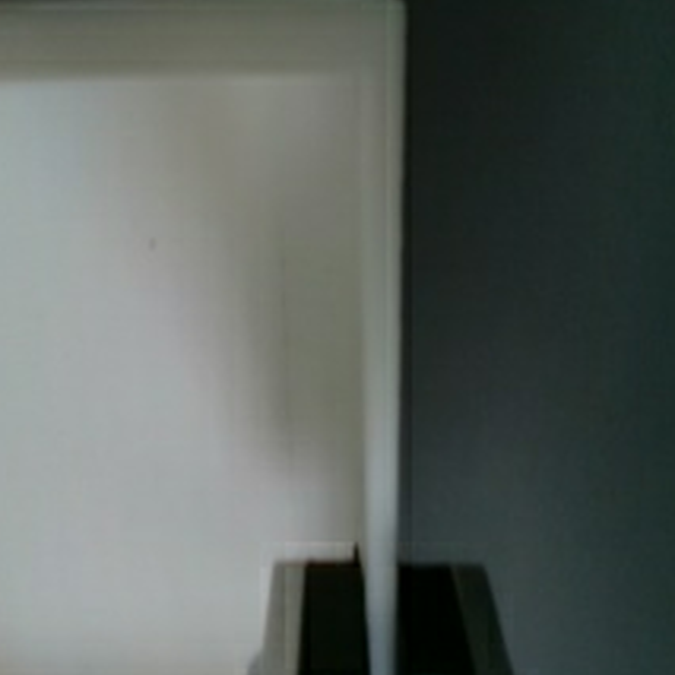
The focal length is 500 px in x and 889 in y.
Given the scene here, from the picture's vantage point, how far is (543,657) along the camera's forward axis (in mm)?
221

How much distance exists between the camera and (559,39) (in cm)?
16.7

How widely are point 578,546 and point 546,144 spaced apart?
0.097 m

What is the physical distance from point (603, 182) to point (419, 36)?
71 millimetres

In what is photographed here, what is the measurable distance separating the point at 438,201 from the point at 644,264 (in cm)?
7.6

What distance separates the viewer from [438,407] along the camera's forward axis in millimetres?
197

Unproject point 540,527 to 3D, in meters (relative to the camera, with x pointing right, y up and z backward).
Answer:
(0.084, -0.044, -0.208)

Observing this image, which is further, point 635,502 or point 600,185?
point 635,502

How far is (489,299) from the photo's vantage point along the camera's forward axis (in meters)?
0.187

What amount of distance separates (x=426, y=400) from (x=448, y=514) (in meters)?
0.032

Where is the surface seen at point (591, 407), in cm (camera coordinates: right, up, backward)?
(9.9, -1.5, -19.5)

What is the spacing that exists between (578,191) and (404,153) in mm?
64

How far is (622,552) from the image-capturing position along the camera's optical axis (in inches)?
8.19

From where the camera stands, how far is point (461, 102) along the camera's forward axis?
17.3 cm

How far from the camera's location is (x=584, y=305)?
0.610 feet

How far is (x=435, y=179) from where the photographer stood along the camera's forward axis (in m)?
0.178

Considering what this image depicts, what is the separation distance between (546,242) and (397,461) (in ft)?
0.235

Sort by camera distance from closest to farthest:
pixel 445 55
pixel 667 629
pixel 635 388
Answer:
pixel 445 55 < pixel 635 388 < pixel 667 629

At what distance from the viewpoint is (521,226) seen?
0.181 m

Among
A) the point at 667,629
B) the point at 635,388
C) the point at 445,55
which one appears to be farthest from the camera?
the point at 667,629

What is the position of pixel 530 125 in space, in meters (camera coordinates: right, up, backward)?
(0.067, 0.041, -0.173)

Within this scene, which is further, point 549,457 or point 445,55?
point 549,457

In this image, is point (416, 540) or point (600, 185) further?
point (416, 540)
